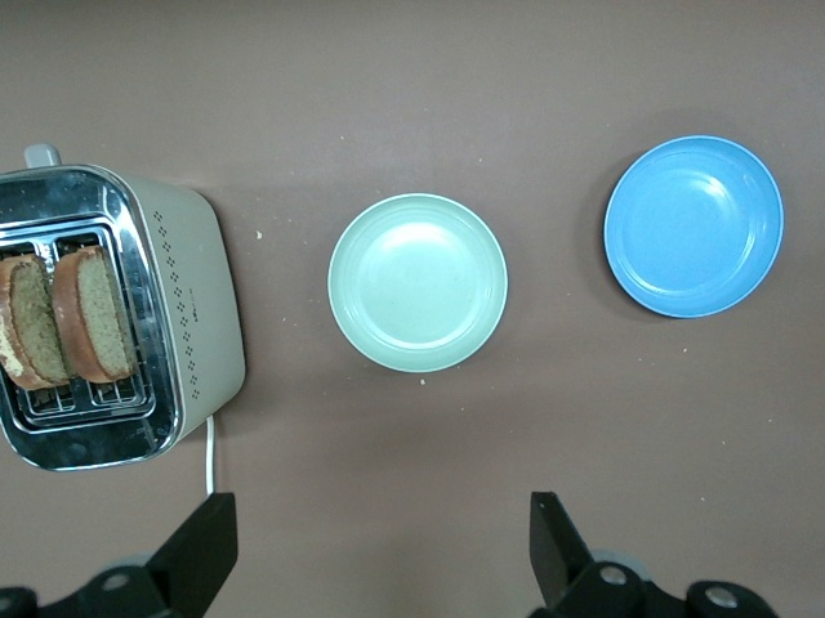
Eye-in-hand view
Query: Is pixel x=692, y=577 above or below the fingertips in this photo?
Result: Below
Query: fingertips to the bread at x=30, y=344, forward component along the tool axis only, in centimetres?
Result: 20.6 centimetres
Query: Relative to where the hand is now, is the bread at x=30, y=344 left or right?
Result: Left
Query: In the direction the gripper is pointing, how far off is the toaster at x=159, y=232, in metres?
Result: 0.264 metres
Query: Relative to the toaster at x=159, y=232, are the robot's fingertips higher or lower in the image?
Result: Lower
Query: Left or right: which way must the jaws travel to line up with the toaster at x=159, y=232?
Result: Left
